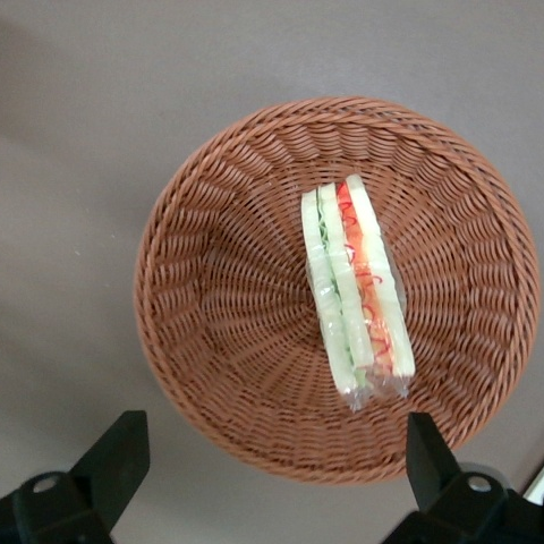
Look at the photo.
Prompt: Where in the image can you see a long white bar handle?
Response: I don't see a long white bar handle.

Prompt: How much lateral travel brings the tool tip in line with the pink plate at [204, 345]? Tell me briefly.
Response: This photo doesn't show any pink plate.

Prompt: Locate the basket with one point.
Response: [221, 319]

